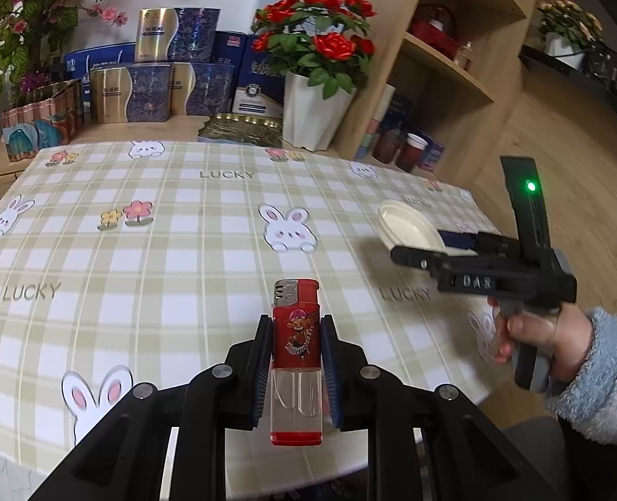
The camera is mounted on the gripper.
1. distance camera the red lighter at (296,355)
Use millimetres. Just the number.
114
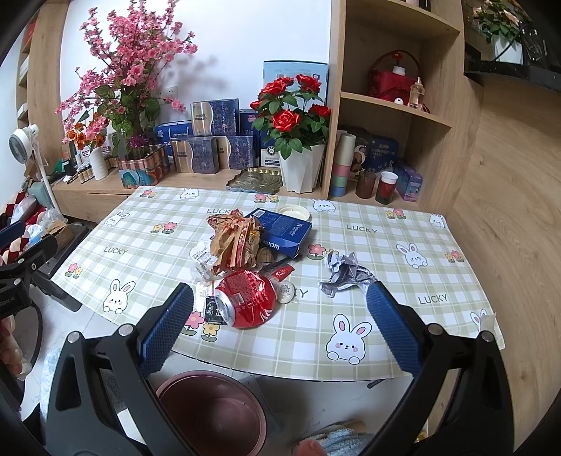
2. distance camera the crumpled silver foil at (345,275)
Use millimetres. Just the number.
385
